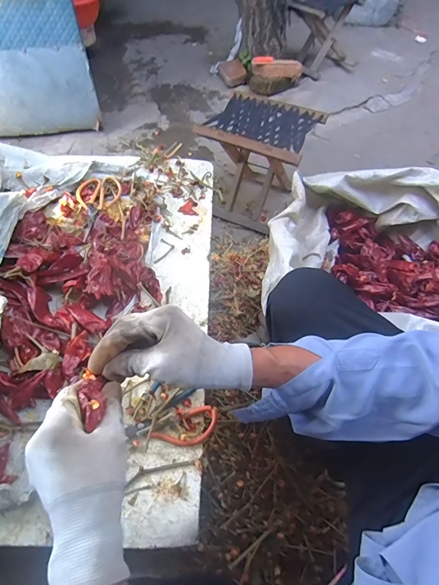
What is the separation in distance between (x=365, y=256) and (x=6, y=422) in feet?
2.453

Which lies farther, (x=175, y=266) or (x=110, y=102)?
(x=110, y=102)

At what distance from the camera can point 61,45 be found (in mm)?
1212

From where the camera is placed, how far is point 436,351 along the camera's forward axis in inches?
13.16

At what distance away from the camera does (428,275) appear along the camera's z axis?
73.7 cm

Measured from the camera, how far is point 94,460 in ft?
0.907

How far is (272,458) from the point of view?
632 millimetres

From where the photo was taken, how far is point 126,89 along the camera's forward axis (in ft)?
5.547

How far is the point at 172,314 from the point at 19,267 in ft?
1.235

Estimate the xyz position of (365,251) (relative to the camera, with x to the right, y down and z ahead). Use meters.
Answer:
(0.337, -0.095, 0.785)

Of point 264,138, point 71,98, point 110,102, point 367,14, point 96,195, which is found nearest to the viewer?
point 96,195

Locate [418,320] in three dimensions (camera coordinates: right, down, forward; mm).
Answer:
(380, 53, 651)

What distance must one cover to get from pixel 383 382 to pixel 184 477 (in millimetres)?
294

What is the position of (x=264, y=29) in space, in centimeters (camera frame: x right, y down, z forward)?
(21.7, -127.5, 165.2)

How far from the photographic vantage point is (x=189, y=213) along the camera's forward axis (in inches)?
29.89

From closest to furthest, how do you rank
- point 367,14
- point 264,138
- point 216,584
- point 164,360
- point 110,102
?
point 164,360 → point 216,584 → point 264,138 → point 110,102 → point 367,14

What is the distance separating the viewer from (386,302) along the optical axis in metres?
0.751

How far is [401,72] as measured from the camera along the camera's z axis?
1.586 m

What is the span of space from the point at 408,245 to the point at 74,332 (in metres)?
0.767

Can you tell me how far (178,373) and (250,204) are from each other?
968 millimetres

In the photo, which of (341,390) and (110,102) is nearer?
(341,390)

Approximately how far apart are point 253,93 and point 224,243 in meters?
0.933

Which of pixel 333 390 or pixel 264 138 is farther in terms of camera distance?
pixel 264 138
